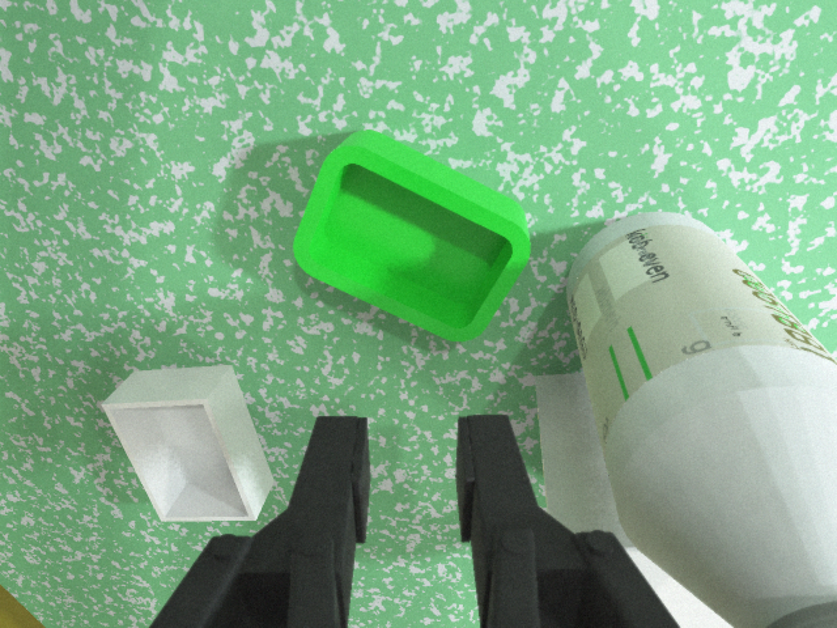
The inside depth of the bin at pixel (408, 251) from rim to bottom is 2.1cm.
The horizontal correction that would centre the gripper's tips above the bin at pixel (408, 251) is 1.8cm.
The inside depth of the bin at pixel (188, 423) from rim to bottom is 2.5cm.
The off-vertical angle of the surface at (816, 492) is 31 deg.
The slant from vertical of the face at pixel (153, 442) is 0 deg.
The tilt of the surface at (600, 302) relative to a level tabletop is 90 deg.
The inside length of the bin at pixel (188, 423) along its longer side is 7.3cm.
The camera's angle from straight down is 30 deg.
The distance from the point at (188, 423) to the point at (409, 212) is 17.2cm.
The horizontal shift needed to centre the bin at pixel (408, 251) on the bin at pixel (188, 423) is 16.6cm.
